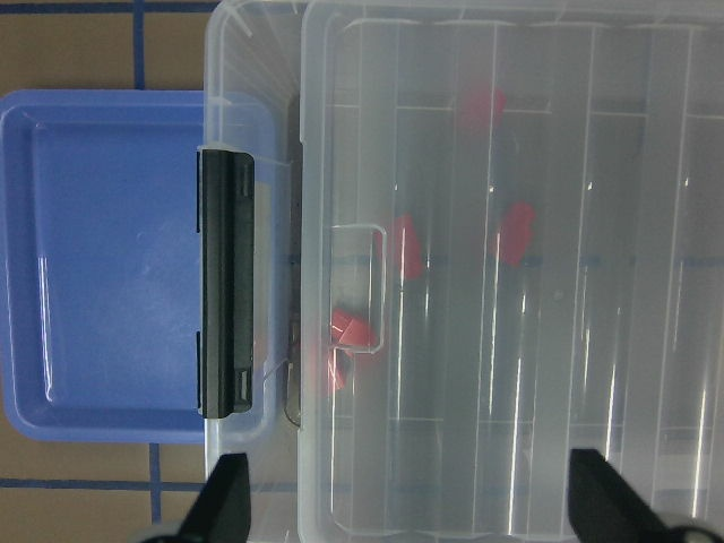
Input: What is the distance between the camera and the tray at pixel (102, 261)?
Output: The depth is 515mm.
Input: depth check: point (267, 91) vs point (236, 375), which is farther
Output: Point (267, 91), by depth.
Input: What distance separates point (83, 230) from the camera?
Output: Estimated at 512mm.
